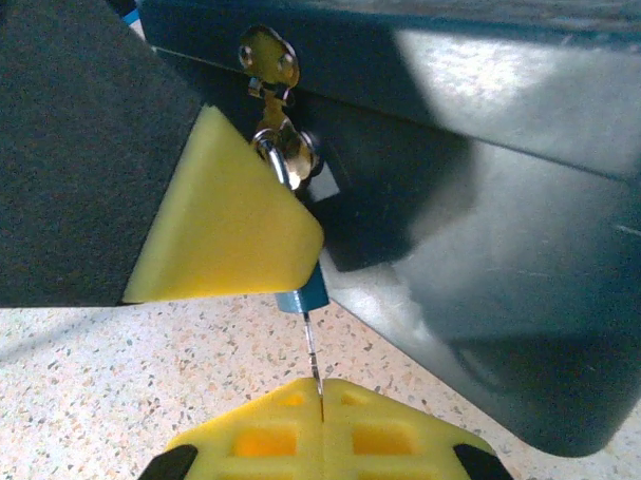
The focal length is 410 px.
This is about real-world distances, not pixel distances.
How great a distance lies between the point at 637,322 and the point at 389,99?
2.05 inches

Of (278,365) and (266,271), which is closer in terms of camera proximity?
(266,271)

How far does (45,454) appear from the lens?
18.2 cm

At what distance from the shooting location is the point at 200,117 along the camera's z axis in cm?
6.7

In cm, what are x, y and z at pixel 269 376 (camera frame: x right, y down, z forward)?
(-2.1, 5.7, 17.1)

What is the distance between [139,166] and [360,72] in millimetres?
40

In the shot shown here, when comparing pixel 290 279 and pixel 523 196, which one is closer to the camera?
pixel 523 196

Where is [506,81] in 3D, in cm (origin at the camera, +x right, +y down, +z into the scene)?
(2.4, -2.1, 5.4)

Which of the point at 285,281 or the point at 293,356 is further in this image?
the point at 293,356

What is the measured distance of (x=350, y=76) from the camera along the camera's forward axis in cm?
7.5

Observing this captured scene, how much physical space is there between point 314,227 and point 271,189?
0.051ft

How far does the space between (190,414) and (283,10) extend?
157 mm

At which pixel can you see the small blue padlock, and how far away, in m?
(302, 296), 0.095 m

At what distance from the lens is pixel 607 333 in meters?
0.065

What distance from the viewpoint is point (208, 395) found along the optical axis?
0.572 feet

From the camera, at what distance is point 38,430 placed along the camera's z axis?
19.0 cm

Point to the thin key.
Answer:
(312, 353)

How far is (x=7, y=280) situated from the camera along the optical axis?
0.060 meters

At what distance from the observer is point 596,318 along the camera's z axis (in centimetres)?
6.5
